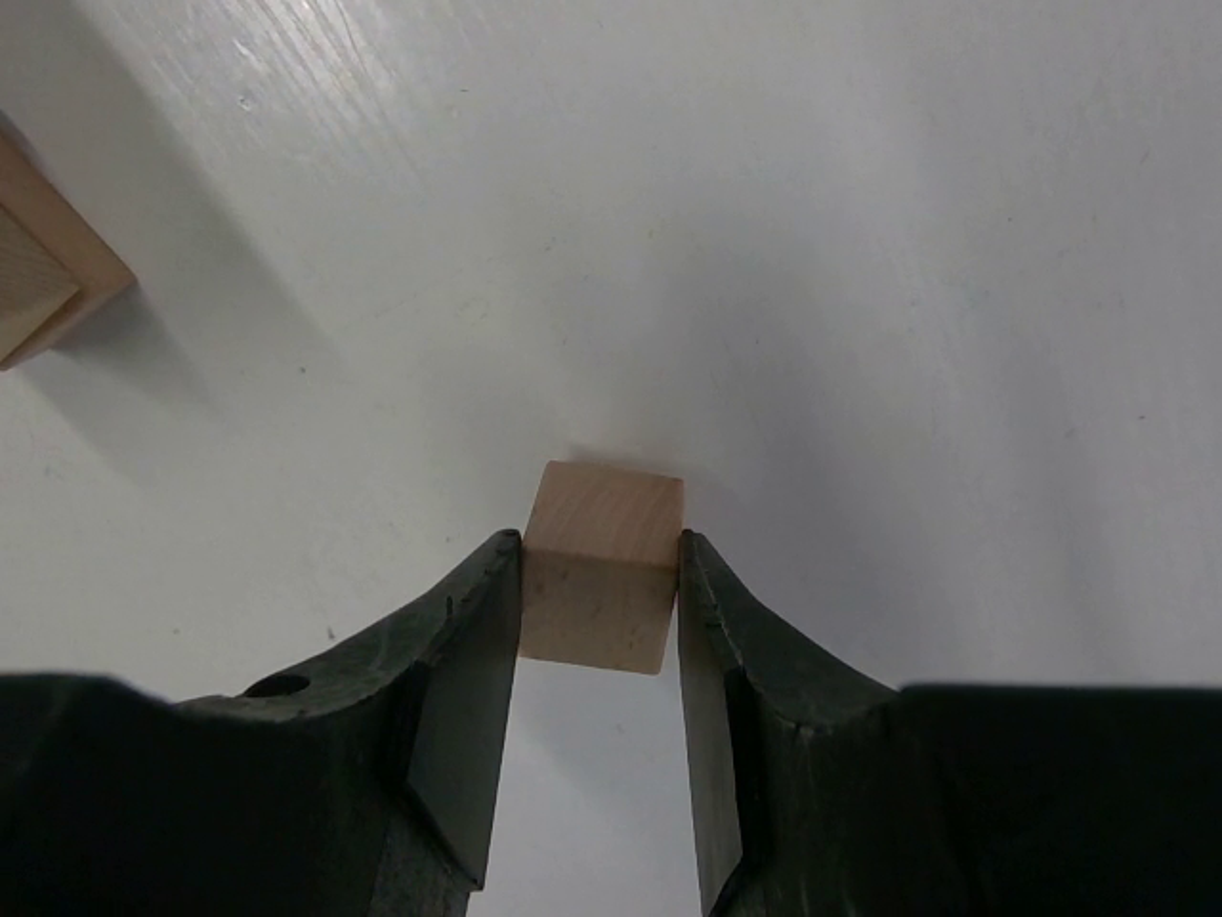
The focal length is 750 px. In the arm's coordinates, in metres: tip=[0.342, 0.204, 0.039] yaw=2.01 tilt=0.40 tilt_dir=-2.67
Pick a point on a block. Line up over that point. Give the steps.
Block: pixel (600, 574)
Spot straight below the gripper: (600, 547)
Gap right in the picture ≈ 0.000 m
Gap up in the picture ≈ -0.003 m
Picture right, in the arm's axes = (cos(yaw), sin(yaw)) = (cos(2.01), sin(2.01)) = (-0.425, 0.905)
Picture up, in the arm's axes = (-sin(yaw), cos(yaw)) = (-0.905, -0.425)
Move = gap right × picture right + gap up × picture up = 0.000 × (-0.425, 0.905) + (-0.003) × (-0.905, -0.425) = (0.003, 0.001) m
New position = tip + move = (0.342, 0.204) + (0.003, 0.001) = (0.345, 0.205) m
Length of the move = √(0.003² + 0.001²) = 0.003 m
Lined up to begin with (within 0.02 m)? 0.003 < 0.02, so yes
